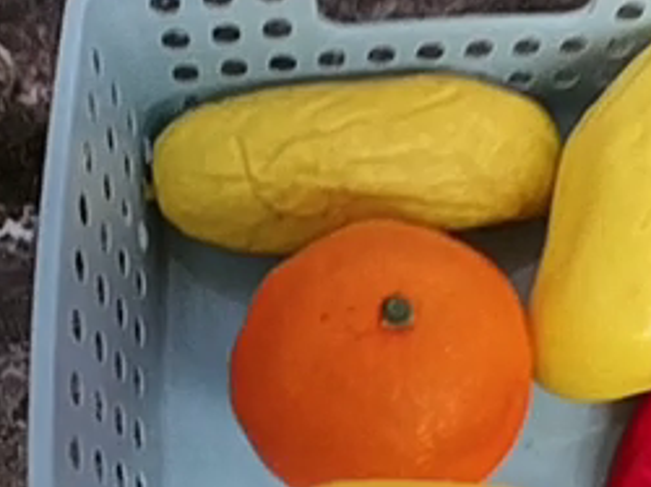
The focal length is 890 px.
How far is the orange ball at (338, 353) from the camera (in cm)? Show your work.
Actual span: about 7.1 cm
Edges: (234, 358), (530, 345)
Span in pixels = sqrt((530 - 234)^2 + (358 - 345)^2) = 296 px
Depth = focal length * actual span / span in pixels = 890 * 7.1 / 296 = 21.3 cm
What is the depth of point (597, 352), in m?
0.219
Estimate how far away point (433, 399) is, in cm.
19.7
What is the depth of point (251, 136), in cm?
24.1
